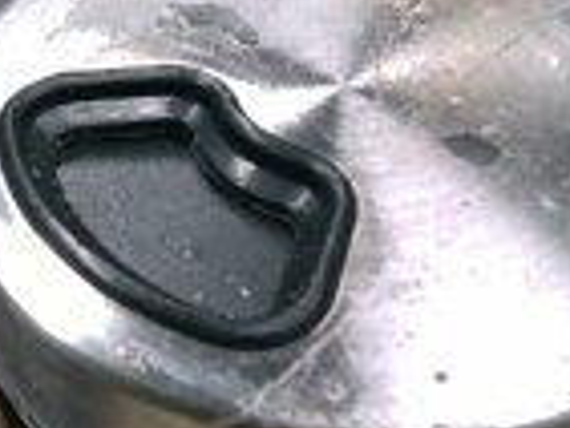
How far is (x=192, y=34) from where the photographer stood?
6.8cm

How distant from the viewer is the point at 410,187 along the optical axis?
2.33 inches

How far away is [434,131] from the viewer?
2.48 inches

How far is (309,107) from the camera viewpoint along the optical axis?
64 millimetres

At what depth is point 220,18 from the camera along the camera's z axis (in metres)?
0.070
